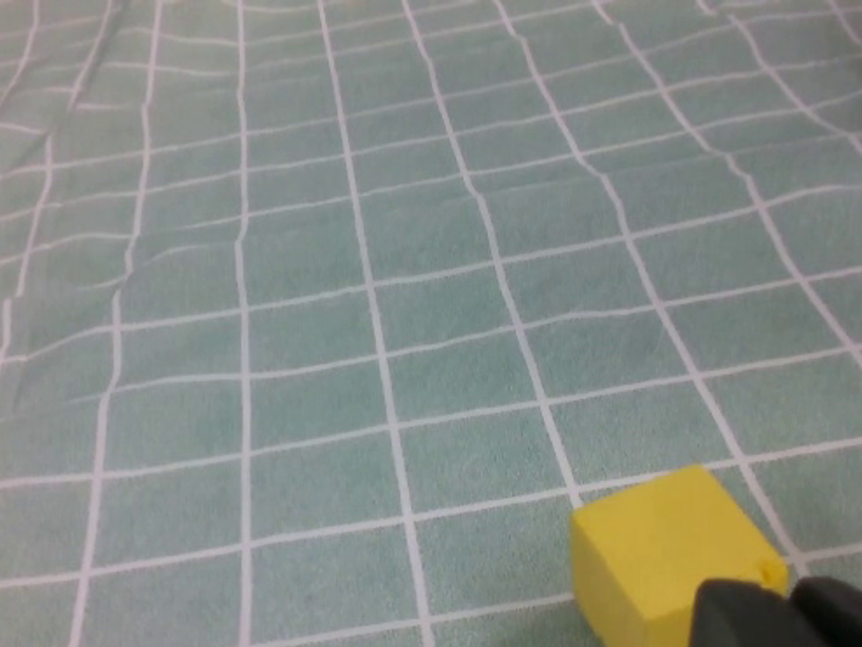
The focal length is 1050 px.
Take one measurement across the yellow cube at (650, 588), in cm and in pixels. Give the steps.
Real size ≈ 4.7 cm
Opposite edges: (590, 625), (756, 525)
Size in the image = √((756 − 590)² + (625 − 525)²) = 194 px
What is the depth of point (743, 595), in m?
0.11
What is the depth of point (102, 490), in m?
0.33
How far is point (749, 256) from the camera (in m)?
0.37
